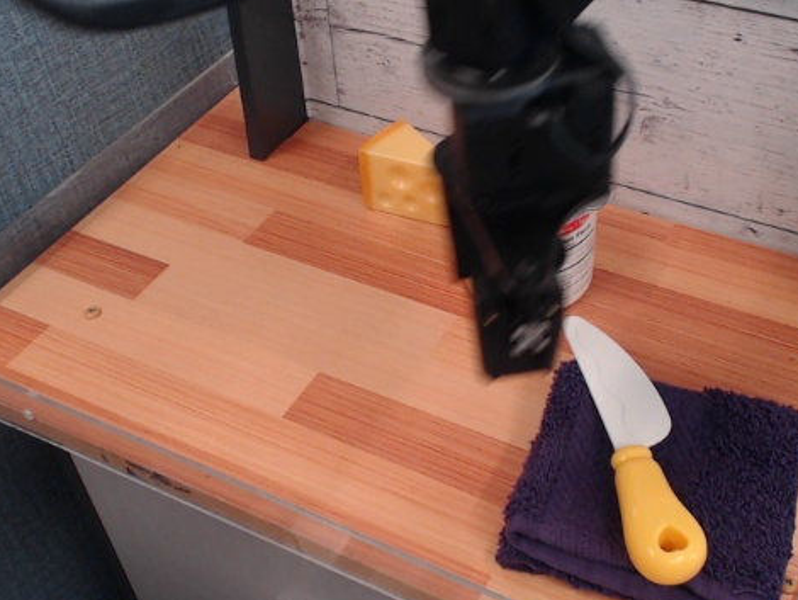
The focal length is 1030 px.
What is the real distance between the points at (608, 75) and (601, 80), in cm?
0.2
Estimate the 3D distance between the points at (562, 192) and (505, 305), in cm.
4.0
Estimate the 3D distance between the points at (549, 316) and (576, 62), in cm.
7.9
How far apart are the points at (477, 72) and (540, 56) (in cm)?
1.9
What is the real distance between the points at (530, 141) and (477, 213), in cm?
2.8
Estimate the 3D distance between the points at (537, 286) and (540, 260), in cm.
0.9
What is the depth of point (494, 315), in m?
0.32
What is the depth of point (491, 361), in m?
0.34
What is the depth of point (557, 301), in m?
0.32
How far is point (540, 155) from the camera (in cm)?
31.3
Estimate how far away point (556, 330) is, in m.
0.33
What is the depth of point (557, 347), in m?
0.34
